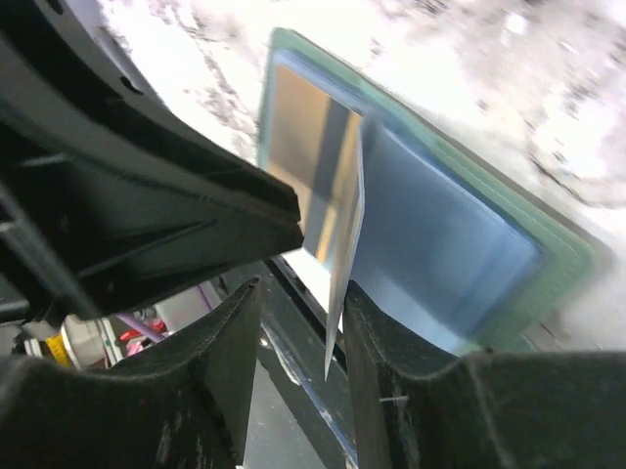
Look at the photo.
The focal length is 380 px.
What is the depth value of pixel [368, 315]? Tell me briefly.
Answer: The camera sees pixel [368, 315] at a depth of 10.3 cm.
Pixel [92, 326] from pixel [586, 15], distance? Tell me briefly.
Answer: The 3D distance between pixel [92, 326] and pixel [586, 15] comes to 236.2 cm.
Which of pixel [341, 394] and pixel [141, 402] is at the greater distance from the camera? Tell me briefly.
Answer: Out of pixel [341, 394] and pixel [141, 402], the one further from the camera is pixel [341, 394].
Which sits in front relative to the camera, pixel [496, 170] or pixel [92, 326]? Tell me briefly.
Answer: The nearer to the camera, of pixel [496, 170] and pixel [92, 326], is pixel [496, 170].
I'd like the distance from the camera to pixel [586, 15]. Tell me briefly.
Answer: Seen from the camera, pixel [586, 15] lies at a depth of 8.8 cm.
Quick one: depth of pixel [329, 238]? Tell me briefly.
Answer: Pixel [329, 238] lies at roughly 19.1 cm from the camera.
